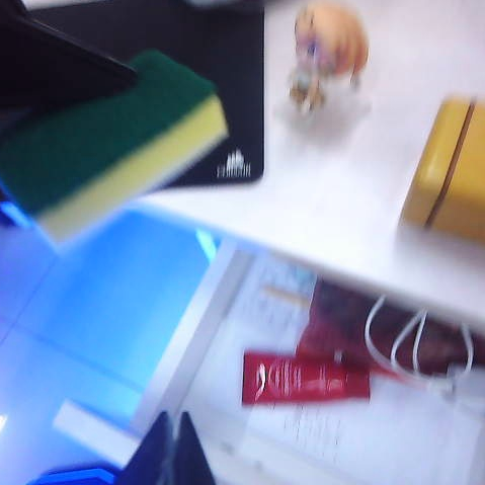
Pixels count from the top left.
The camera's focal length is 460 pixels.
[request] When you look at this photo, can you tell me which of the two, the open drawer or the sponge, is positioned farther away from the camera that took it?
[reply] the open drawer
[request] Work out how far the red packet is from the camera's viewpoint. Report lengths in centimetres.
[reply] 44.4 cm
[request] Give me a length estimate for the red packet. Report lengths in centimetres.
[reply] 12.0 cm
